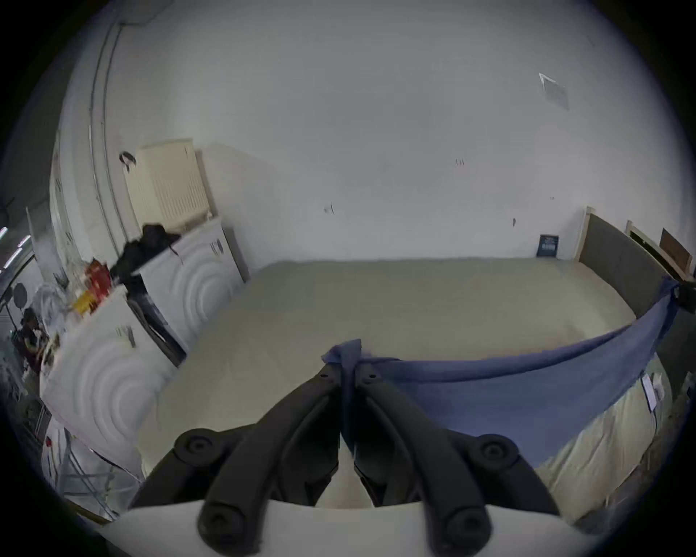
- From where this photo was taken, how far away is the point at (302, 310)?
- Estimated at 29.7 inches.
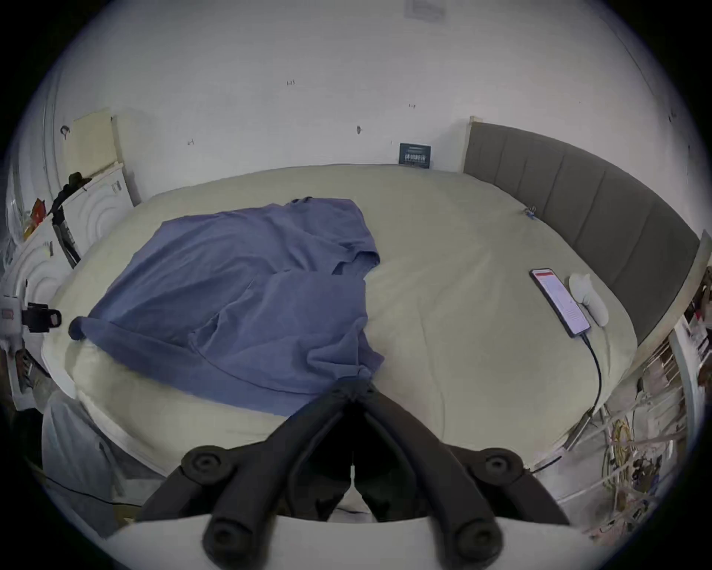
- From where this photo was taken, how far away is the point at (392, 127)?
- Estimated at 34.6 inches.
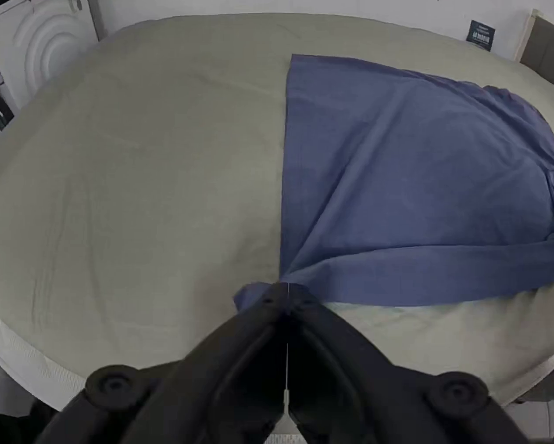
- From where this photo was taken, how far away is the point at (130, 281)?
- Estimated at 7.8 inches.
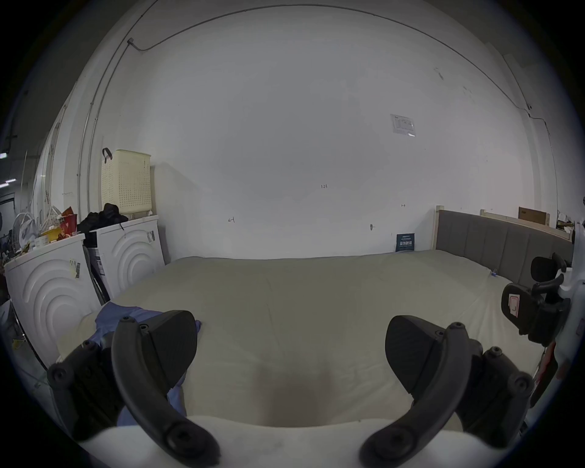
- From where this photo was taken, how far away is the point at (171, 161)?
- Estimated at 41.9 inches.
